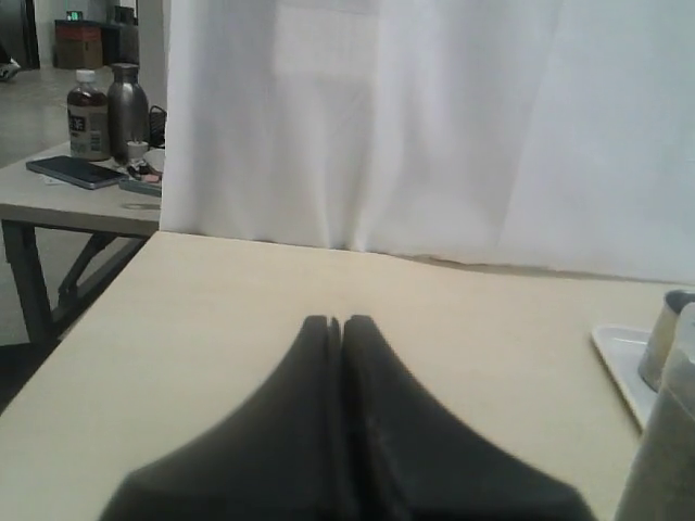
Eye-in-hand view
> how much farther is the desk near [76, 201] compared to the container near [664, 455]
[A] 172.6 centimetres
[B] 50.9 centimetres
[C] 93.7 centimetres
B
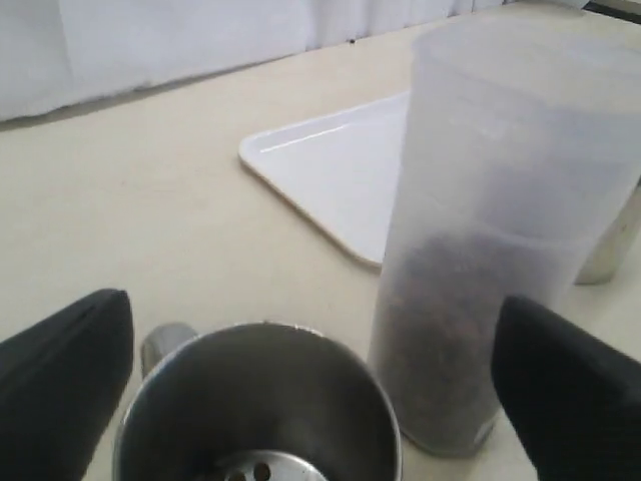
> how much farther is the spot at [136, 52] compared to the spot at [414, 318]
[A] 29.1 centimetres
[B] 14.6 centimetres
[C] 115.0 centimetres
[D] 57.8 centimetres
A
